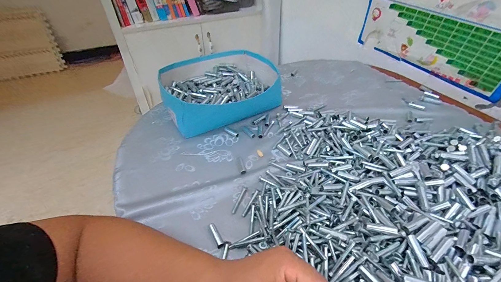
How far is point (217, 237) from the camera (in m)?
0.358
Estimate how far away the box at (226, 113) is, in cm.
63.0
